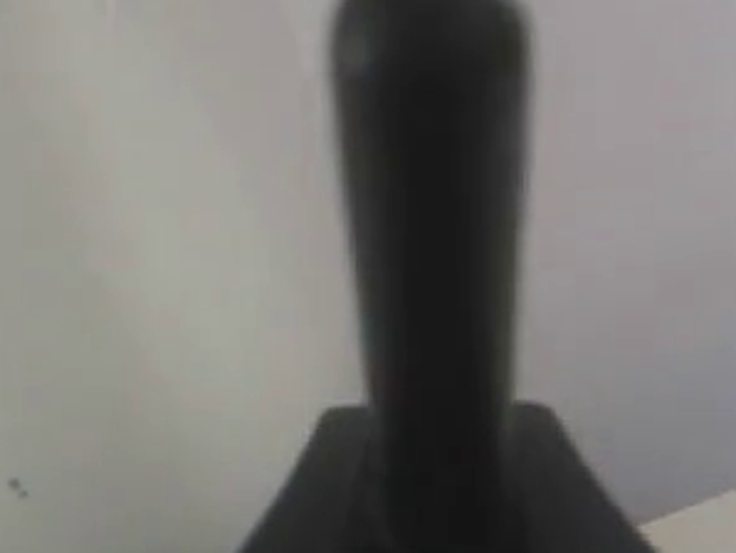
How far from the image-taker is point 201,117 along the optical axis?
58.4 centimetres

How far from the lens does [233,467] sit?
63.5 centimetres

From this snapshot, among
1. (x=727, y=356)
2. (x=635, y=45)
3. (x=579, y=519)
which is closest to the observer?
(x=579, y=519)

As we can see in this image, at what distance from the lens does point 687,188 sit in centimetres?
60.8

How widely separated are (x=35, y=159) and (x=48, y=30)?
0.203 feet

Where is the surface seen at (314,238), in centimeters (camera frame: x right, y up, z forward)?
(-2.6, 1.9, 60.3)

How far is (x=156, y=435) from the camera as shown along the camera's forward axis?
628 mm

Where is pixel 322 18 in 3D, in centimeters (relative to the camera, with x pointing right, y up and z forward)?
(-2.2, 12.3, 57.3)

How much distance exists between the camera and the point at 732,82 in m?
0.593

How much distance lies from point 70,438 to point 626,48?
33.8 centimetres

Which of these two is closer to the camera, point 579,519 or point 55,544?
point 579,519

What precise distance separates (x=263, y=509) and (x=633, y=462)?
19.6cm

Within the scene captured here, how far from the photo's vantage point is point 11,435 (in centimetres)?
62.4

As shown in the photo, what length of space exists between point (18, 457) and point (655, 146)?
1.163 ft

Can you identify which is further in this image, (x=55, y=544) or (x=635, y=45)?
(x=55, y=544)

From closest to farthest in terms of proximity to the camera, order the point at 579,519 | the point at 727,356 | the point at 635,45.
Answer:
the point at 579,519
the point at 635,45
the point at 727,356

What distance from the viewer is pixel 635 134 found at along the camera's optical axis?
1.964 ft

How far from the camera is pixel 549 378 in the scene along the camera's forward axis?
63.5cm

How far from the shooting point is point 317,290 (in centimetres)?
61.1

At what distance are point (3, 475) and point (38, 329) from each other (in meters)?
0.078

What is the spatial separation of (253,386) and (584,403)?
17.2cm

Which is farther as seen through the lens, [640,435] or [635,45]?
[640,435]

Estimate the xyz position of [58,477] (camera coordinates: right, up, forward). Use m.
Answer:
(-0.155, -0.100, 0.631)
